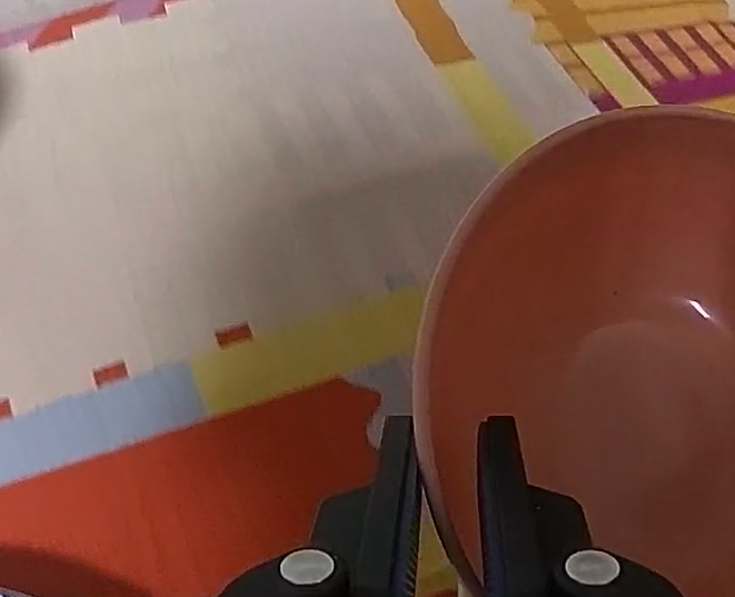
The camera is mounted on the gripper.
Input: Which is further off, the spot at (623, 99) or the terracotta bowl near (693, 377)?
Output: The spot at (623, 99)
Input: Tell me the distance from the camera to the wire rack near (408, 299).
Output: No wire rack in view, so I can't say.
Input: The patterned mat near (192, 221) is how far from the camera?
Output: 11 in
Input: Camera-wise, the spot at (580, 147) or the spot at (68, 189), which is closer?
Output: The spot at (580, 147)
